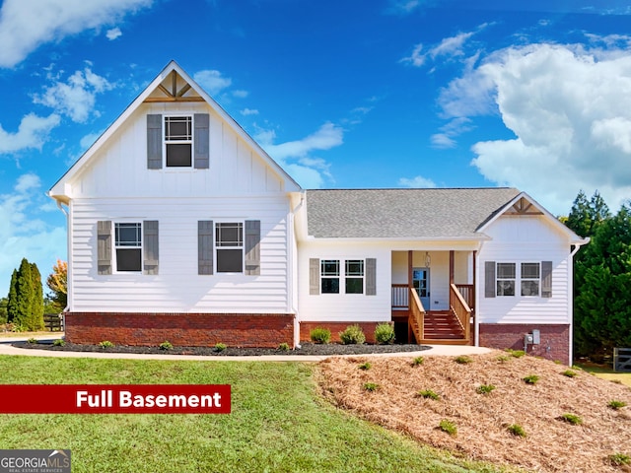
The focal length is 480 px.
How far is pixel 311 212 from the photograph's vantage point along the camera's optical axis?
67.3 ft

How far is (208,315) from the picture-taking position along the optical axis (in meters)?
14.3

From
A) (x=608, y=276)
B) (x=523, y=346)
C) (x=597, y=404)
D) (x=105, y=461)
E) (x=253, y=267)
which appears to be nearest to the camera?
(x=105, y=461)

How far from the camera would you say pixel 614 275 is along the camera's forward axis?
71.9 ft

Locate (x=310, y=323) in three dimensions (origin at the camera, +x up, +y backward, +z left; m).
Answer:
(-3.20, -17.75, 0.20)

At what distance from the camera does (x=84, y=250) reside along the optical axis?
14.6m

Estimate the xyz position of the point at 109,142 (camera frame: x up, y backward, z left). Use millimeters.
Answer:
(2815, -14484, 6145)

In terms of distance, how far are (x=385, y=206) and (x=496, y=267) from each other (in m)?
5.30

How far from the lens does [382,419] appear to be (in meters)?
8.52

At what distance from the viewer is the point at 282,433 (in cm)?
768

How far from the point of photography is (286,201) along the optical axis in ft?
47.1

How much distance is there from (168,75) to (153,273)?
5841mm

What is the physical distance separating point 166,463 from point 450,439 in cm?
449

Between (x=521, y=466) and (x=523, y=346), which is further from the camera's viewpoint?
(x=523, y=346)

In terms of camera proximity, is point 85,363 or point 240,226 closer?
point 85,363

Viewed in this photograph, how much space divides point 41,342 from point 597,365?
74.9 feet

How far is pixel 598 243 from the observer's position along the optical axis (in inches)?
915

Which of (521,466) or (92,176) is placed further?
(92,176)

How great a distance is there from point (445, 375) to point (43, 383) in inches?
334

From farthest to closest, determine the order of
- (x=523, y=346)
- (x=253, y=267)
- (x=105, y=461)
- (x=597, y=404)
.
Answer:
(x=523, y=346)
(x=253, y=267)
(x=597, y=404)
(x=105, y=461)

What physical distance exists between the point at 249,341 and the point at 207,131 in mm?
6324

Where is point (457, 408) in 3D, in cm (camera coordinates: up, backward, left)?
(-333, -938, -276)

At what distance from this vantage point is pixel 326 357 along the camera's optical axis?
41.3 ft
